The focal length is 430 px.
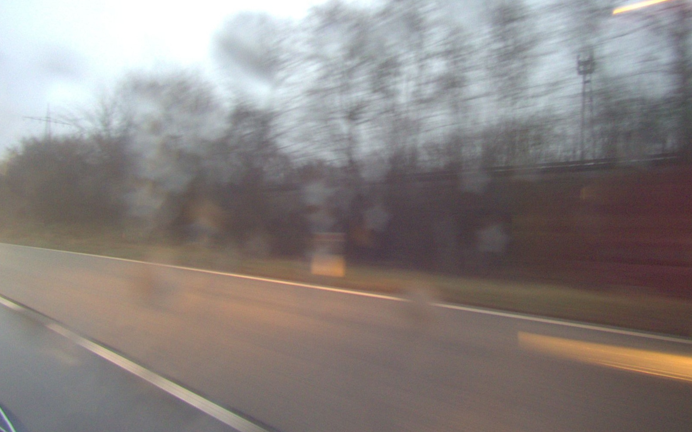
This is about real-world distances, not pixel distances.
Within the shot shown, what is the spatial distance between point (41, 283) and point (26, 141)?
98.6 ft

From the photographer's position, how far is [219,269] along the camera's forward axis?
10.7 metres

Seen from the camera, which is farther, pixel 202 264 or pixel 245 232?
pixel 245 232

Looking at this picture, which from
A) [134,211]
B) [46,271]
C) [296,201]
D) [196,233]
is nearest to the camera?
[46,271]

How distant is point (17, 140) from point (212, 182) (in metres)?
21.3

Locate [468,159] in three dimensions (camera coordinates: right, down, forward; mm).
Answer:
(3617, -1610, 12587)

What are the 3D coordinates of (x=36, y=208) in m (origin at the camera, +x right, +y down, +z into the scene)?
(-23.97, -0.61, 33.42)

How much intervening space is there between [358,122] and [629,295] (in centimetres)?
1072

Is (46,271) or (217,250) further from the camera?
(217,250)

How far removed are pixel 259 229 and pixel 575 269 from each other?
11366mm

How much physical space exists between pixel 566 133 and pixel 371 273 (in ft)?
22.5

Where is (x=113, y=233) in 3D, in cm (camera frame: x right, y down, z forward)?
(-1289, 93, 2387)

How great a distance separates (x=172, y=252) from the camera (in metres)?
16.4

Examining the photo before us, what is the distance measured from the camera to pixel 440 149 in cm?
1315

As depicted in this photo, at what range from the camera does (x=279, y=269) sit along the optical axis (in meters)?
10.2

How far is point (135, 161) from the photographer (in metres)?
25.3

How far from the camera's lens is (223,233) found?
19344 millimetres

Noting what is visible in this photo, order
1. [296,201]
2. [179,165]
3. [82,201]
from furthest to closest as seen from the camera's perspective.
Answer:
1. [82,201]
2. [179,165]
3. [296,201]

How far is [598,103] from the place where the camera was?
11.3m

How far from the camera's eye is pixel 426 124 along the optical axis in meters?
13.2

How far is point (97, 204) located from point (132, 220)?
552 cm

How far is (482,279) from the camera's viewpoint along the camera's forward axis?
11194 millimetres
